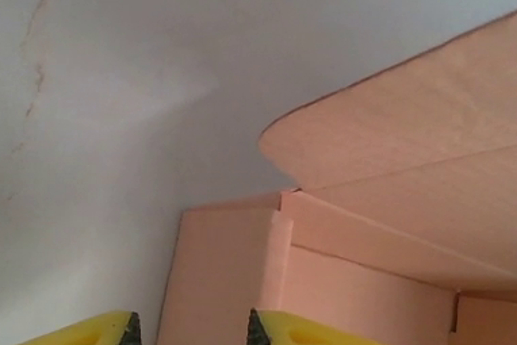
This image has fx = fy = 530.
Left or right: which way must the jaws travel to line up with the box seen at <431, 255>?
Right
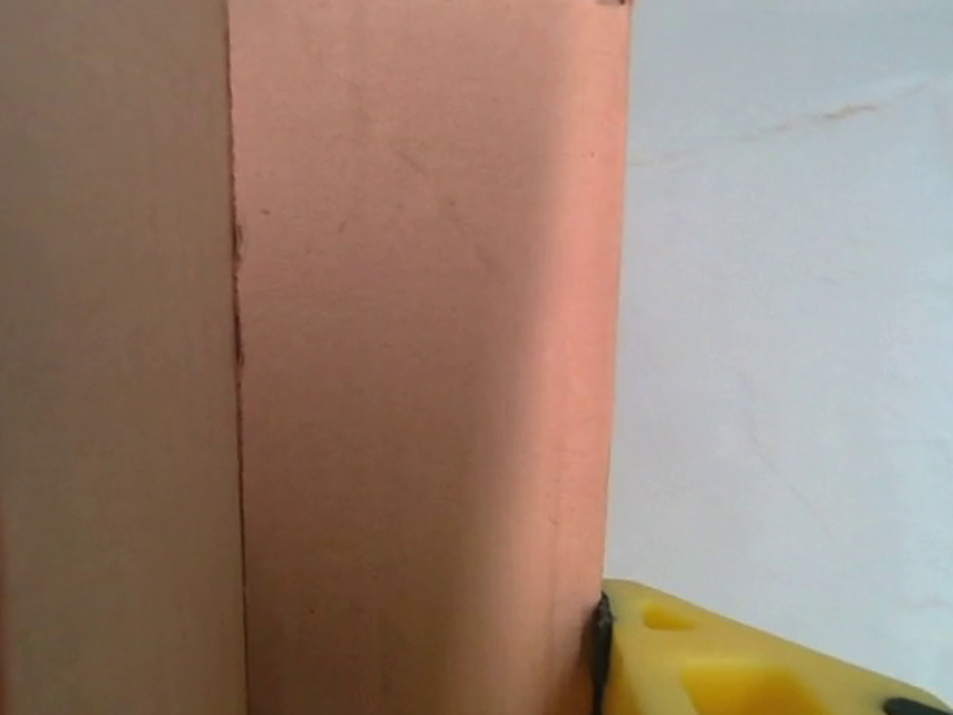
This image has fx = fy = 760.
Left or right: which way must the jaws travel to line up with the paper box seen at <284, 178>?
Left
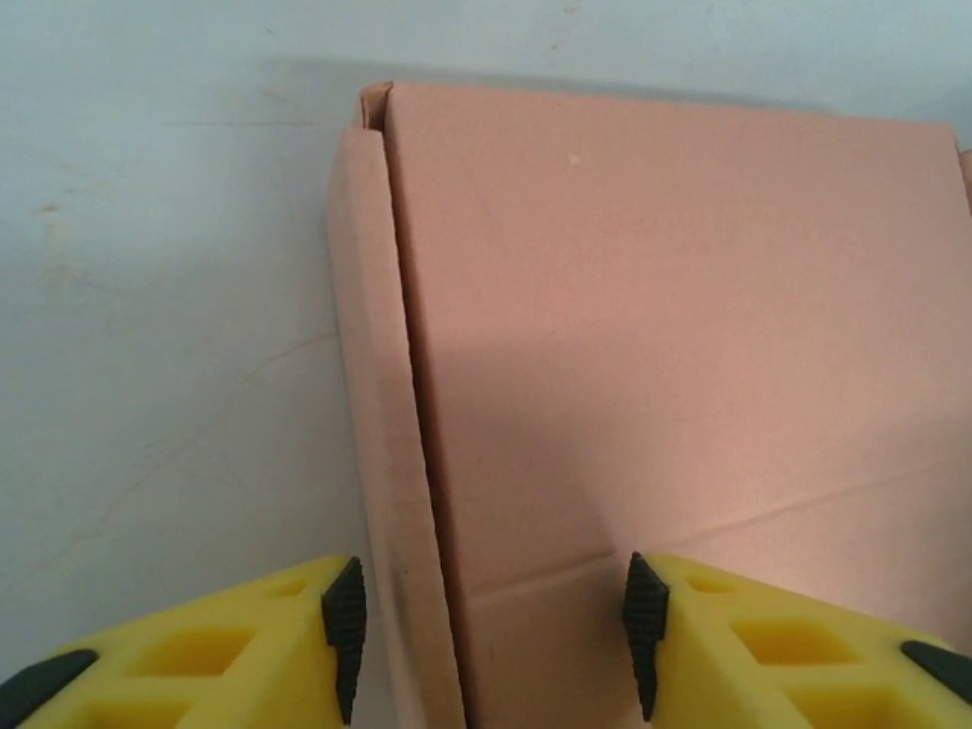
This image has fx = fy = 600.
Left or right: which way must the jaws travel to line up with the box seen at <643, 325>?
Right
